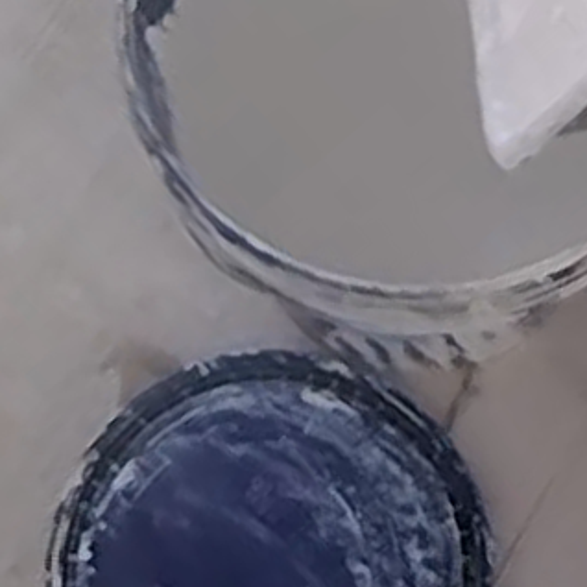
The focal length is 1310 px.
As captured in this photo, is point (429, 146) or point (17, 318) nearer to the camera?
point (429, 146)

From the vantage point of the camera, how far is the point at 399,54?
0.841 m

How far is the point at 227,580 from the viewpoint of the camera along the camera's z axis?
0.950 m

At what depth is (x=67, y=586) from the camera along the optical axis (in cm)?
96.3

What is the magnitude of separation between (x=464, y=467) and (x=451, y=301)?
0.338m

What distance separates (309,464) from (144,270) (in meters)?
0.204

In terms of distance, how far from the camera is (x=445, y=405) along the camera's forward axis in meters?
0.966

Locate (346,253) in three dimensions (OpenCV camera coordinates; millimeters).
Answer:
(34, -26, 853)

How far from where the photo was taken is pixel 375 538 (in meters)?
0.948

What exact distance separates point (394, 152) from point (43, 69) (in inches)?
12.28

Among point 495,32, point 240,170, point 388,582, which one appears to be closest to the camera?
point 495,32

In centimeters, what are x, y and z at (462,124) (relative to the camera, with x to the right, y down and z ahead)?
(11.0, -11.0, 84.9)

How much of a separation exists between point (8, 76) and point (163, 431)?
297mm

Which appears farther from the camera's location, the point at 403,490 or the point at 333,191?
the point at 403,490

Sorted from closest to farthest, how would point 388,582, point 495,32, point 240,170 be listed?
point 495,32 < point 240,170 < point 388,582

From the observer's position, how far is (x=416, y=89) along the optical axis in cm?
84.6

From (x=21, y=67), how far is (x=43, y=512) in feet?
1.110

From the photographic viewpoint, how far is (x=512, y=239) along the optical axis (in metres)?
0.848

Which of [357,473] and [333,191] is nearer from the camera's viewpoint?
[333,191]

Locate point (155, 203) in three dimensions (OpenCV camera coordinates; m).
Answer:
(-0.103, -0.067, 0.999)

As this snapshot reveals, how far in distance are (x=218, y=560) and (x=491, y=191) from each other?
1.096 ft

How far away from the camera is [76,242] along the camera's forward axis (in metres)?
1.031

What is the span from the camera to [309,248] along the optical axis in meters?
0.852
